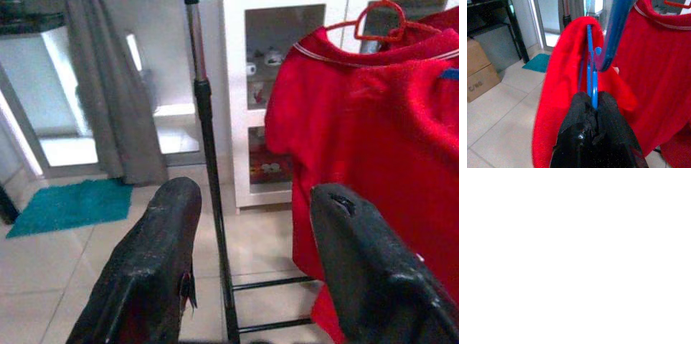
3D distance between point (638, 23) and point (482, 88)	135 centimeters.
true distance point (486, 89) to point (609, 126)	150 centimeters.
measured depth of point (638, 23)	44 centimeters.
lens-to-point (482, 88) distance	126 centimeters.
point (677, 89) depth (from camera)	37 centimeters.
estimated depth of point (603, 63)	6 centimeters.
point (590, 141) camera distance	6 centimeters.
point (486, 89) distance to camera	129 centimeters.
